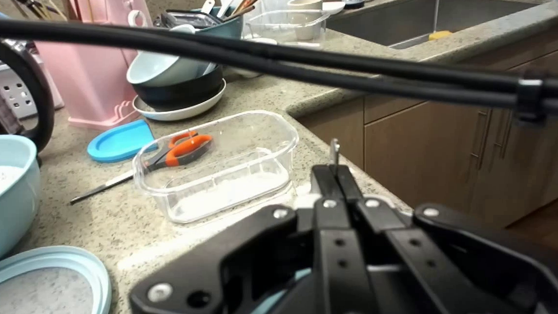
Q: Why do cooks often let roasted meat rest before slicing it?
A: Resting helps the meat hold on to more of its juices when it's cut.
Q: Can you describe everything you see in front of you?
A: I see a cluttered kitchen counter with a clear plastic container, a pair of scissors with orange and black handles, a blue lid and some stacked bowls. A sink is set into the counter at the back, with wooden cabinets below it. Part of my black gripper and some dark cables are also in view.
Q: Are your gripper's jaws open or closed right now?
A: They look closed
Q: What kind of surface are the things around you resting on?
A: A speckled stone-look kitchen counter
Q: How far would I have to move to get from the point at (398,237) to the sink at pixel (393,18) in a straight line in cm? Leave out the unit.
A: 129.8
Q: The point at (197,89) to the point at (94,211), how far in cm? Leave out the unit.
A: 26.2
